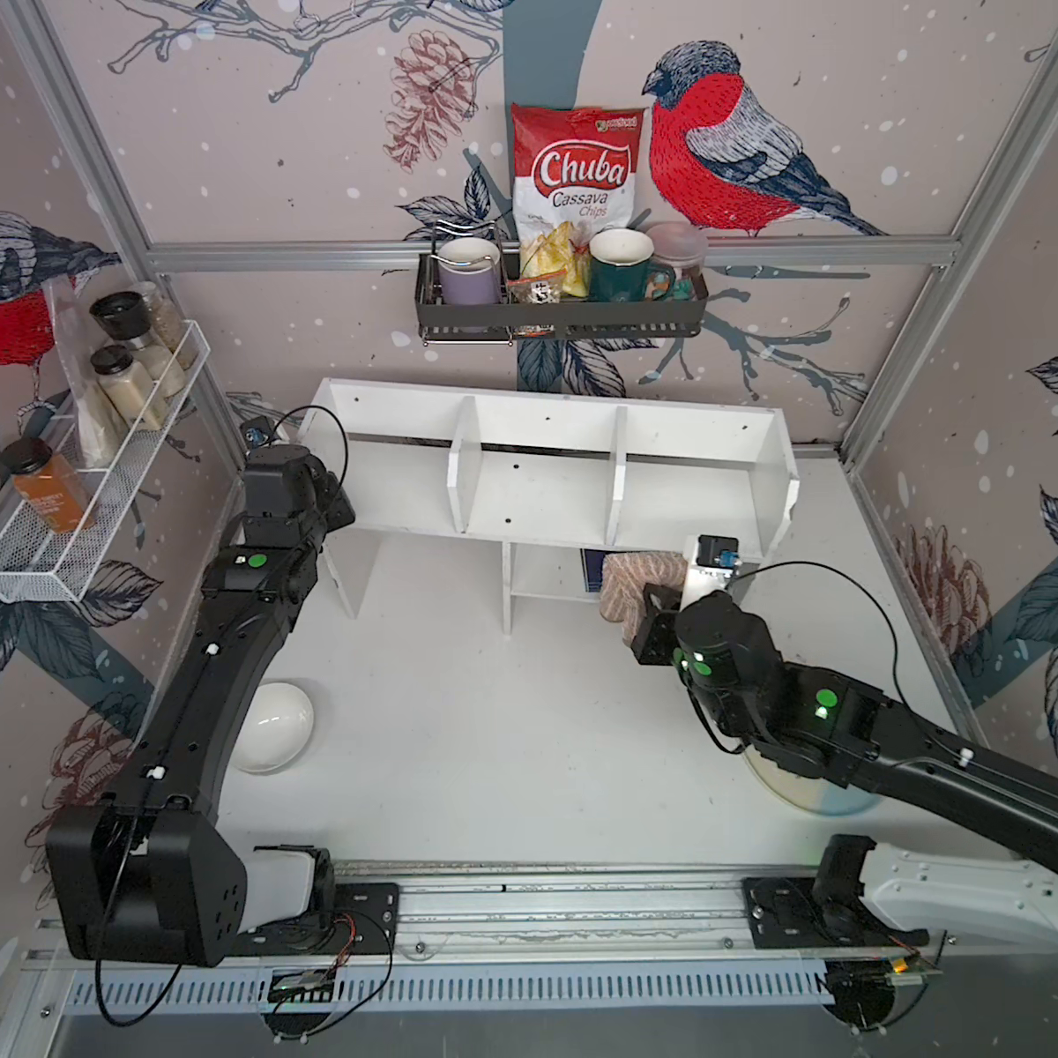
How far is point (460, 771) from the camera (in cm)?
85.2
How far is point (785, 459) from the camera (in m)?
0.73
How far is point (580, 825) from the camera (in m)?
0.82
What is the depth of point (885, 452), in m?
1.19
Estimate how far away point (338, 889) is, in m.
0.70
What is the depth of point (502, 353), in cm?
113.5
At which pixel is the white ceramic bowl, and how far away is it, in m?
(279, 726), 0.878 m
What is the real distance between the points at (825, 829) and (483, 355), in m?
0.88
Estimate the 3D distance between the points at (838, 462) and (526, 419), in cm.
74.8
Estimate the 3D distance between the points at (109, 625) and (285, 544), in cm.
46.5
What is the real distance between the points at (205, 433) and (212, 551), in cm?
21.7
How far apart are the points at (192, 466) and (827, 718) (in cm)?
105.6
